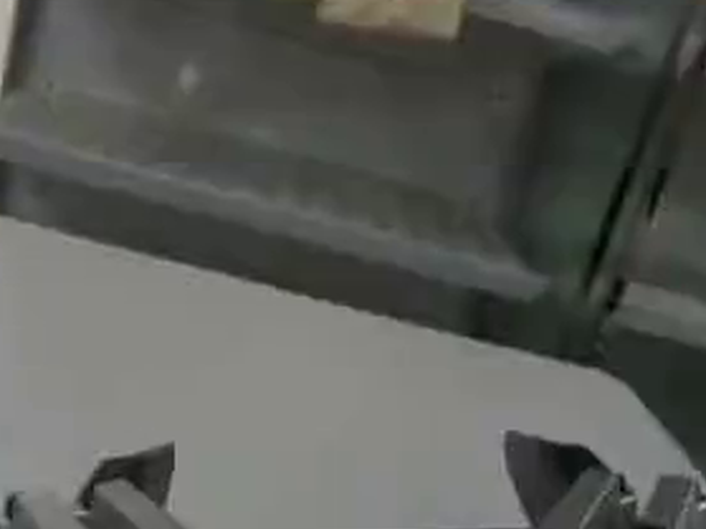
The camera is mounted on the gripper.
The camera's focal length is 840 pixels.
How far does the camera sit from the point at (699, 403), in m?
1.63
How far does the point at (557, 145) sit from the point at (512, 284), in m?
0.37
How far off is the point at (487, 418) from the point at (451, 150), in m?
1.04
